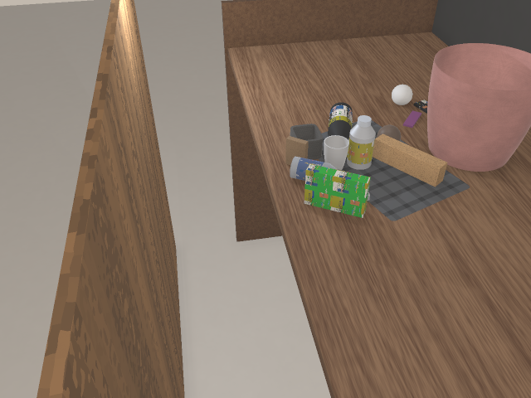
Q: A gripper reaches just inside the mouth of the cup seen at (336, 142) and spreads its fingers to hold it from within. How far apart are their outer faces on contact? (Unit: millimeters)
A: 52mm
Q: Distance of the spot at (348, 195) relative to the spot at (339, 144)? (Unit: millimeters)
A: 192mm
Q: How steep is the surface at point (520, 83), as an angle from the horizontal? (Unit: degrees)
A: 85 degrees
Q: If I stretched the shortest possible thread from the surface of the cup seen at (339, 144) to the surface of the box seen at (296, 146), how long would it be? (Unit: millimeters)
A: 35mm
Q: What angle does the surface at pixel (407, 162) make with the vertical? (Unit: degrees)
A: 0 degrees
